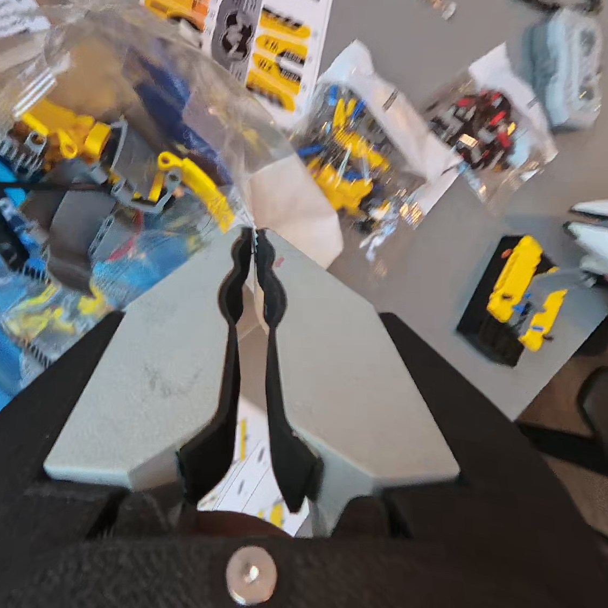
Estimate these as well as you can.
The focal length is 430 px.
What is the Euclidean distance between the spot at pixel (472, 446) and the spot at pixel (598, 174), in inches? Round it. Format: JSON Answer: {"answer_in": 21}
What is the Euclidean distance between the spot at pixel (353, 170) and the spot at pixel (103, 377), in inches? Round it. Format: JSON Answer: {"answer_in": 11}
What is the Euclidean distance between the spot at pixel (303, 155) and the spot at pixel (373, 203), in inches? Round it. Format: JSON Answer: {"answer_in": 3}
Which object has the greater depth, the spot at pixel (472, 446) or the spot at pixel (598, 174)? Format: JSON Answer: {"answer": "spot at pixel (598, 174)"}
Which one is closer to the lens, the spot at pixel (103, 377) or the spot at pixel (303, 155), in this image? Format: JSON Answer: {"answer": "spot at pixel (103, 377)"}
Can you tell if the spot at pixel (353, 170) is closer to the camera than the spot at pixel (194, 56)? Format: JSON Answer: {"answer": false}
